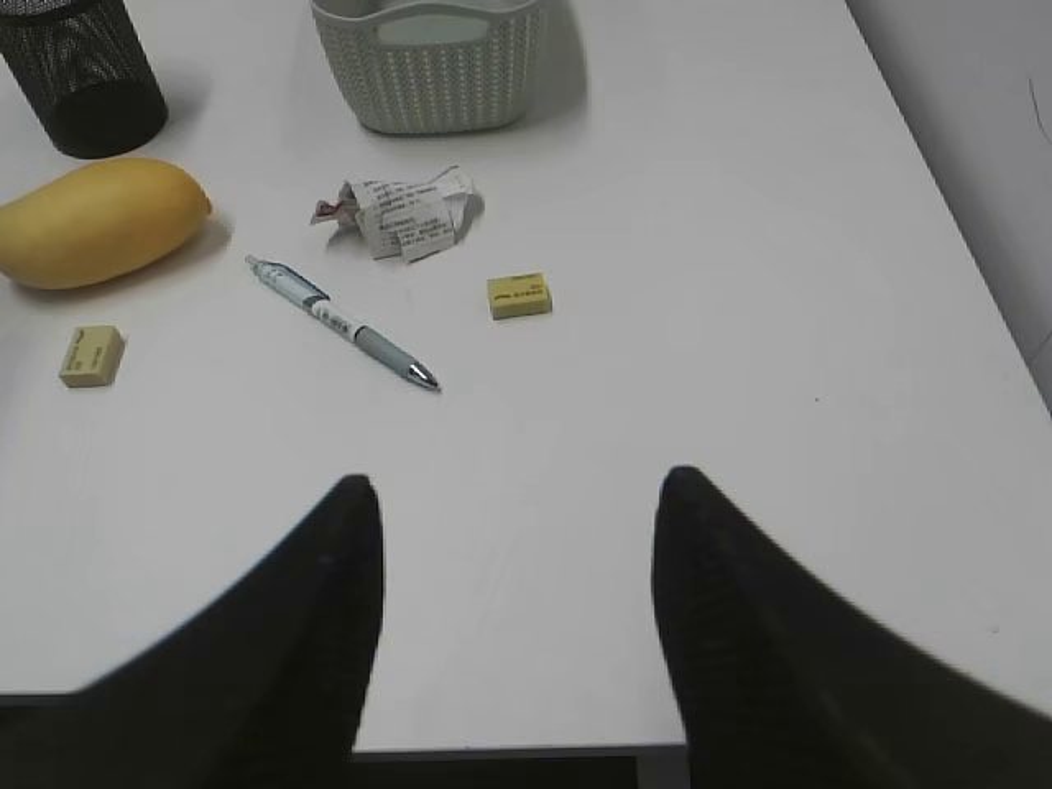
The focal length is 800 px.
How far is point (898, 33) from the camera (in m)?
0.589
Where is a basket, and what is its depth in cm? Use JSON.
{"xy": [418, 66], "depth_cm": 48.7}
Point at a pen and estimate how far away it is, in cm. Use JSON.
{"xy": [280, 278], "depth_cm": 45.4}
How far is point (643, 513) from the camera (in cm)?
36.9
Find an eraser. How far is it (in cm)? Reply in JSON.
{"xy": [96, 346], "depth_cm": 42.2}
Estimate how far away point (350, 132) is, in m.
0.545
